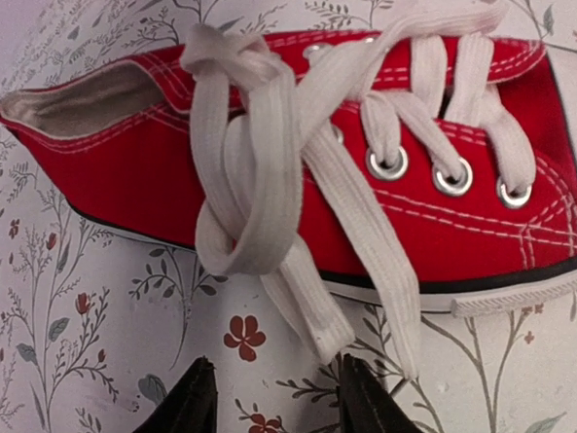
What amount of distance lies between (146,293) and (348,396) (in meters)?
0.095

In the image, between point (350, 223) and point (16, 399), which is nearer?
point (350, 223)

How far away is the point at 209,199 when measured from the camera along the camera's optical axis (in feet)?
0.232

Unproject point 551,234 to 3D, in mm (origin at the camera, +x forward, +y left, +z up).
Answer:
(63, -63, -5)

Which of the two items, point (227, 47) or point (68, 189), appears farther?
point (68, 189)

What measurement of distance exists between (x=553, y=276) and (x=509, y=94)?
0.051 meters

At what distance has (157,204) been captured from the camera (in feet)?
0.305

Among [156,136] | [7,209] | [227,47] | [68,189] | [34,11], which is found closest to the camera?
[227,47]

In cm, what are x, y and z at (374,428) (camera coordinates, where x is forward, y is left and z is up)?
(6.3, -2.0, -4.8)

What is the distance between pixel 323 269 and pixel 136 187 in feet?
0.192

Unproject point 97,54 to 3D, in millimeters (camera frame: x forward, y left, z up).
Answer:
(222, 159, 135)

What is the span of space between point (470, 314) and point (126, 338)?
13.6cm

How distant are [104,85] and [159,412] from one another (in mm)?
111

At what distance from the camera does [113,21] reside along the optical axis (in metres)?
0.236

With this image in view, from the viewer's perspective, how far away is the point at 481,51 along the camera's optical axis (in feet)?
0.238

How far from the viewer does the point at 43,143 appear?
9.5 centimetres

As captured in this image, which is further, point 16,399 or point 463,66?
point 16,399

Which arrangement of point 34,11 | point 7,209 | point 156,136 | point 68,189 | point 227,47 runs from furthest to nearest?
point 34,11, point 7,209, point 68,189, point 156,136, point 227,47

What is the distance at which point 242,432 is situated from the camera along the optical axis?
10.5 cm

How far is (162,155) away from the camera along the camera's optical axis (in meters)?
0.085

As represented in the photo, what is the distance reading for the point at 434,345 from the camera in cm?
9.7

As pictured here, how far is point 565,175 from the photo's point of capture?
60 mm

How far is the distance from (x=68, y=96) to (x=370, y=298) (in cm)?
13.4
